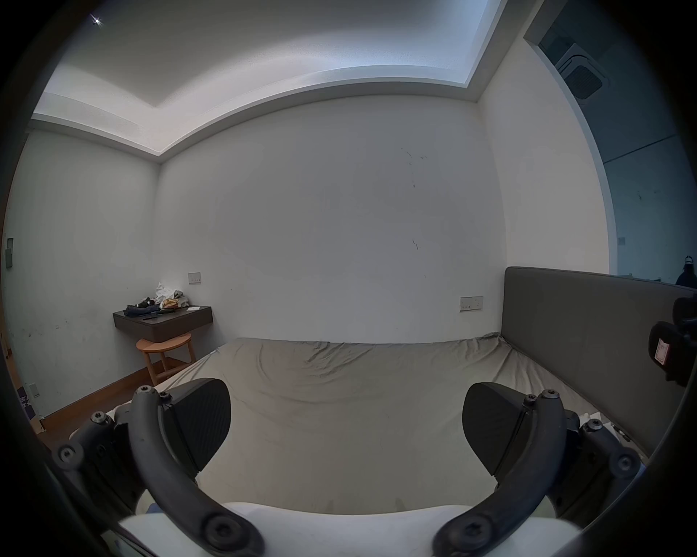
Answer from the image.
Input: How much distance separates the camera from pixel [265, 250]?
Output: Depth: 1.39 metres.
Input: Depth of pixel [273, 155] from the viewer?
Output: I'd say 1.33 metres.
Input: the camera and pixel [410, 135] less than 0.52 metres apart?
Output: no
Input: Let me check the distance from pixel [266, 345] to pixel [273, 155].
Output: Somewhere around 1.41 metres.
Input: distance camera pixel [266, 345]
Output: Around 1.32 metres.
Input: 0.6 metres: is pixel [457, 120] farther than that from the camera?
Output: yes
